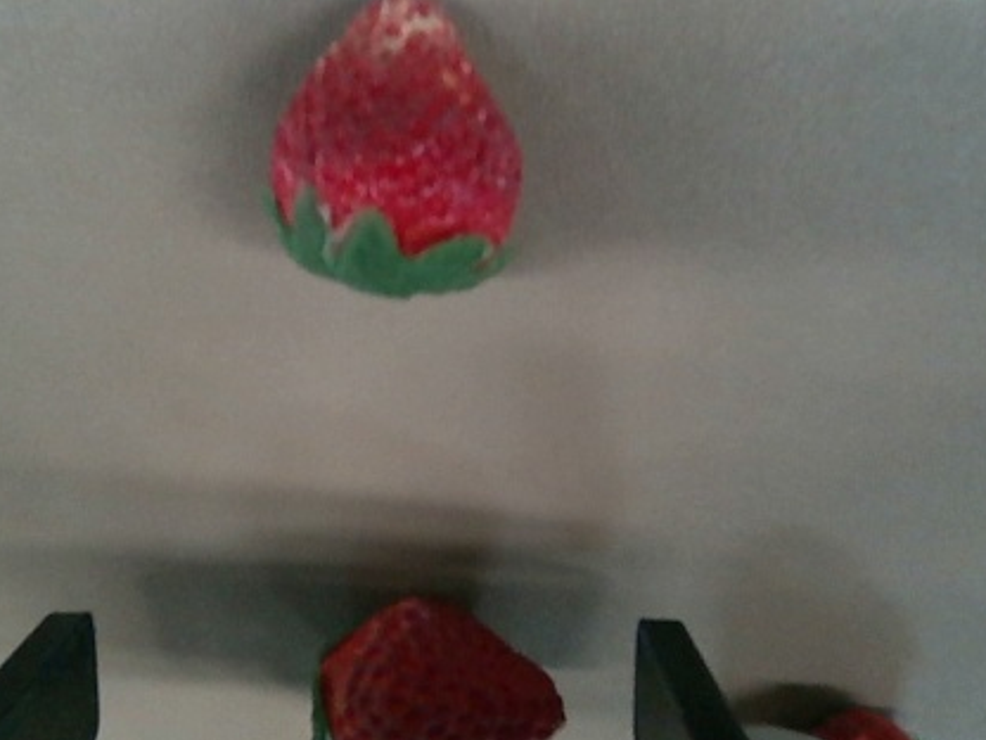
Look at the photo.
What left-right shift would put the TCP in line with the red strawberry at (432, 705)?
right: 1.0 centimeters
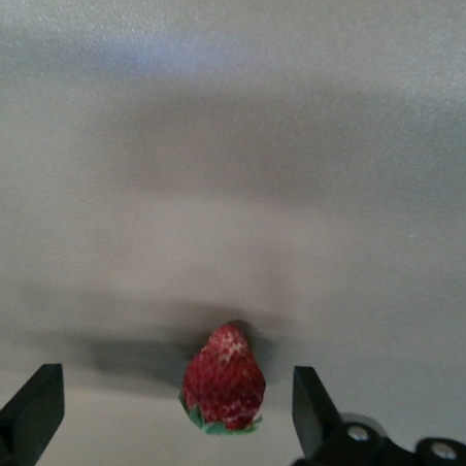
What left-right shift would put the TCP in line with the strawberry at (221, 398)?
right: 1.5 centimeters
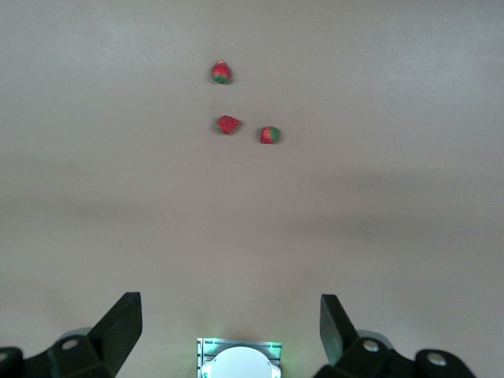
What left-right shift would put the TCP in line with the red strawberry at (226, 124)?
left: 3.4 centimeters
